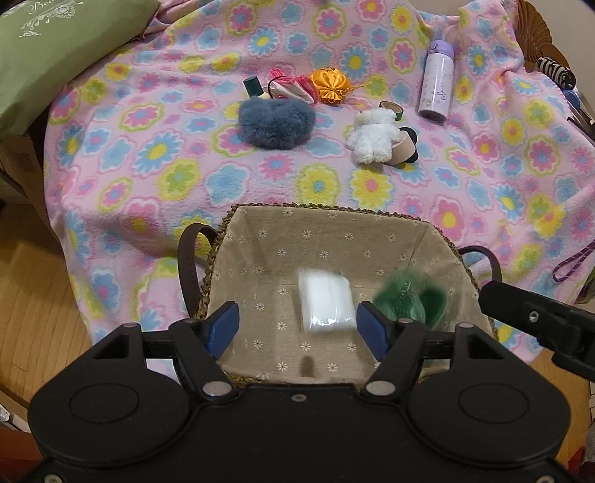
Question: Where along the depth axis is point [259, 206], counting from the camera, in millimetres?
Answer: ~275 mm

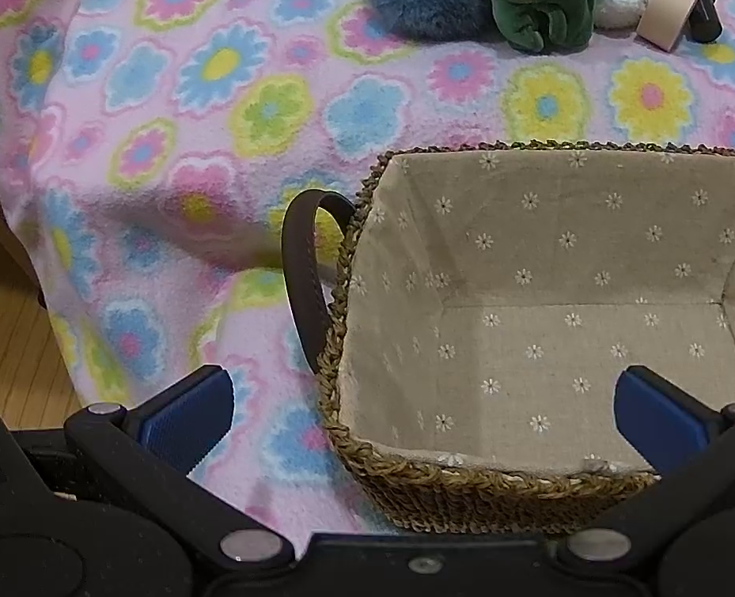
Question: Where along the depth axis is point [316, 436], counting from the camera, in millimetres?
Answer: ~279 mm

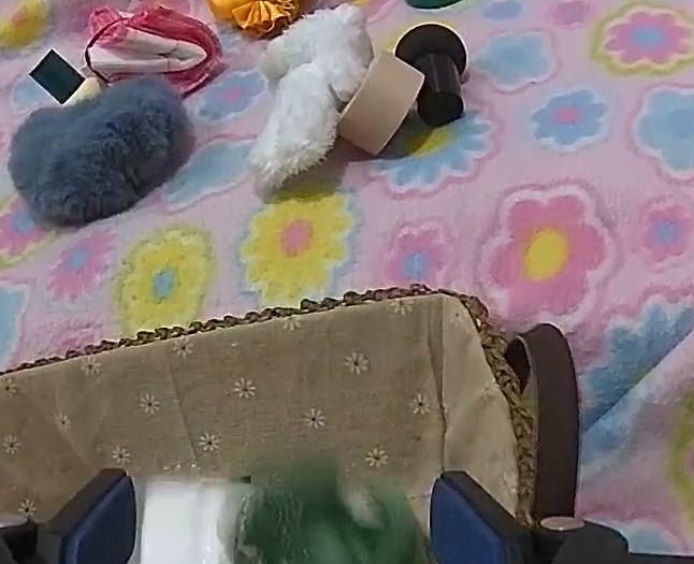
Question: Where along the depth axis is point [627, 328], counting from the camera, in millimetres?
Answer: ~297 mm

